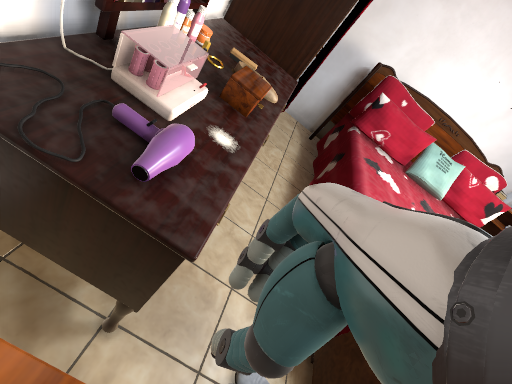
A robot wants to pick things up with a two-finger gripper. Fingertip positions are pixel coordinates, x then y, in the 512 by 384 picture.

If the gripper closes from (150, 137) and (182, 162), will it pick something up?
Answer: Yes

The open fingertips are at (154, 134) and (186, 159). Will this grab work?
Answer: Yes

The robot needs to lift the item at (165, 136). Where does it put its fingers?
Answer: [[147, 138], [182, 164]]

